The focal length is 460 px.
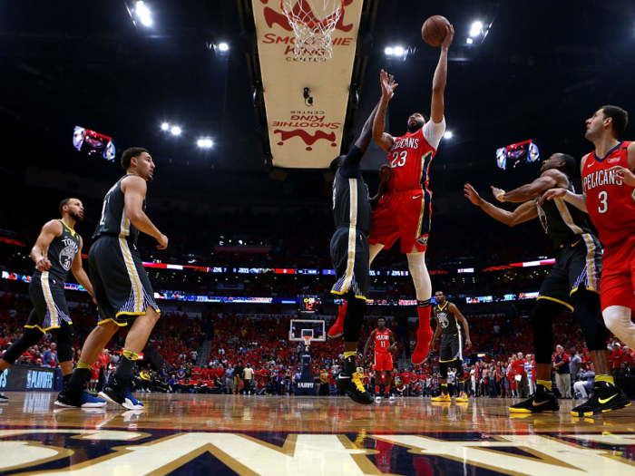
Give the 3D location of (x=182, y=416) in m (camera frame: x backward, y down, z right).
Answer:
(-2.81, 1.09, -0.82)

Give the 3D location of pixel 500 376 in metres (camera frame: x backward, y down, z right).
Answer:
(-16.36, 4.92, 6.48)

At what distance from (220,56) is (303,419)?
1870 centimetres

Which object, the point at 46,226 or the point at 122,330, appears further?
the point at 122,330

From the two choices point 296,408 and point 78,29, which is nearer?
point 296,408

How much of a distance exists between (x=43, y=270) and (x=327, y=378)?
1514 cm

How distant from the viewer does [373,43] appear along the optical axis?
808 cm

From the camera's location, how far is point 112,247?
358 centimetres

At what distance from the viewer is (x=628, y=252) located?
304cm

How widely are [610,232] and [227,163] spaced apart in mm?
8302

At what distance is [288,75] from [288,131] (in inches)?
59.2

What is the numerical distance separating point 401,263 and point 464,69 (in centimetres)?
1650

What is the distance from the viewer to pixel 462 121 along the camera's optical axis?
24.6 m

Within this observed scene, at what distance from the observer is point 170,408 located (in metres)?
3.88

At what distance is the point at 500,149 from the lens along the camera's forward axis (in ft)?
84.2

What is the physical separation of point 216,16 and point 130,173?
12173 millimetres

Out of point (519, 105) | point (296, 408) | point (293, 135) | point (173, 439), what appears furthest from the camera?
point (519, 105)

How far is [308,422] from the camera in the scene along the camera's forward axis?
2479 mm

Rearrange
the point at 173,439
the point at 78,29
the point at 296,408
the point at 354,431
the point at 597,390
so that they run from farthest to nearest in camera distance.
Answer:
the point at 78,29 → the point at 296,408 → the point at 597,390 → the point at 354,431 → the point at 173,439

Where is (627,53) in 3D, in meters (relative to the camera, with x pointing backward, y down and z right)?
(-17.09, -6.82, 11.48)

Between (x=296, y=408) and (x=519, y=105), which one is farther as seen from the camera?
(x=519, y=105)

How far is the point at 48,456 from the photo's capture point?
1.19 m

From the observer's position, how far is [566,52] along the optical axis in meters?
17.5
